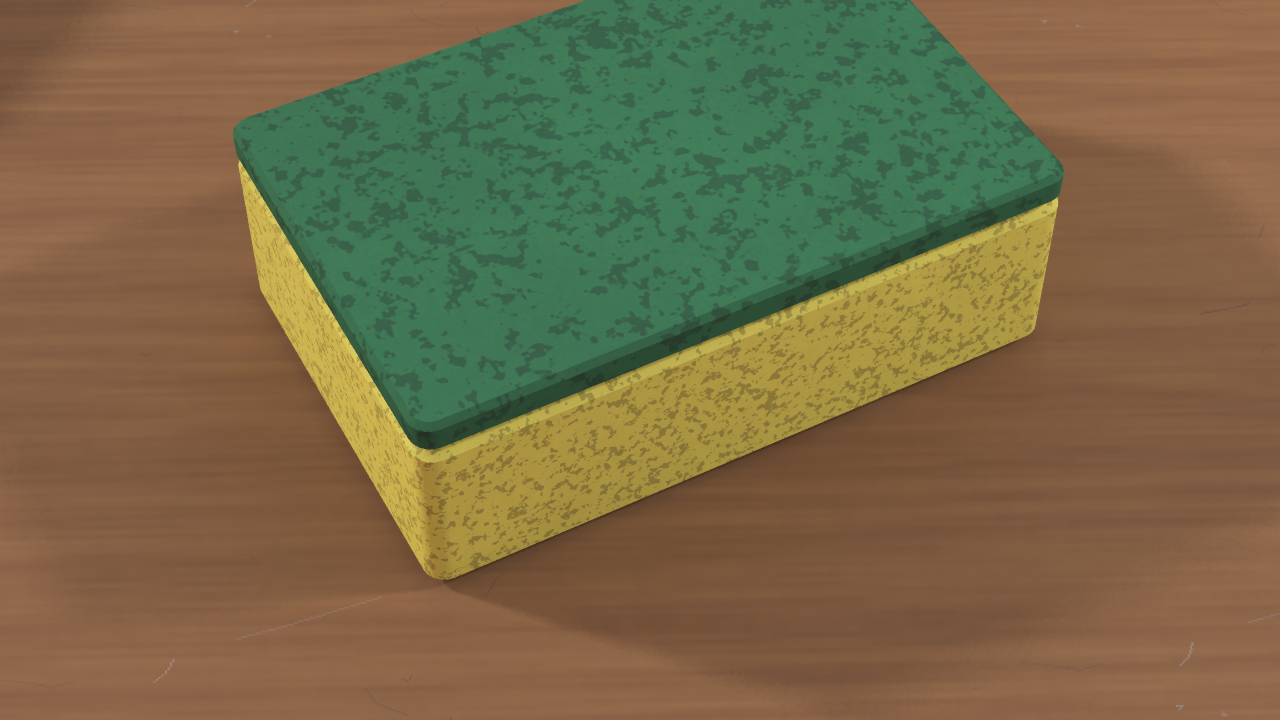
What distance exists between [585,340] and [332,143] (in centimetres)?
5.8

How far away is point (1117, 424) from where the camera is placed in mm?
390

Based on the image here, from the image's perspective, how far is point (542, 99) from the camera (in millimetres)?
384

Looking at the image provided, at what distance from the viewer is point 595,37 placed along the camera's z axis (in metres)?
0.394

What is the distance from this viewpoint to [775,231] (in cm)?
36.5

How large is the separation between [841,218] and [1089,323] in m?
0.061

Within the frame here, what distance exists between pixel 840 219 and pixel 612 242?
0.116 feet

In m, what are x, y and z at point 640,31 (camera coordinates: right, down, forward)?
(0.000, -0.055, 0.395)

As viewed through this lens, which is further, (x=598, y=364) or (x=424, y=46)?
(x=424, y=46)

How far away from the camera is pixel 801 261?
0.361 metres

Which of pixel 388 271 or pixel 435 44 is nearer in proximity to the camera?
pixel 388 271

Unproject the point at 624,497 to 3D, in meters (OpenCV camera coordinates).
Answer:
(-0.002, 0.022, 0.375)

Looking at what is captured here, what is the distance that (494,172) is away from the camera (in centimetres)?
37.3

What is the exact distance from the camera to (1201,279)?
412 millimetres

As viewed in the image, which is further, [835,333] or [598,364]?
[835,333]

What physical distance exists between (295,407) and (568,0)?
11.1cm

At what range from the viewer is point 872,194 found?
370mm

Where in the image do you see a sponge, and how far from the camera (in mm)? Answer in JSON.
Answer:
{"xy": [637, 248], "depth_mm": 362}
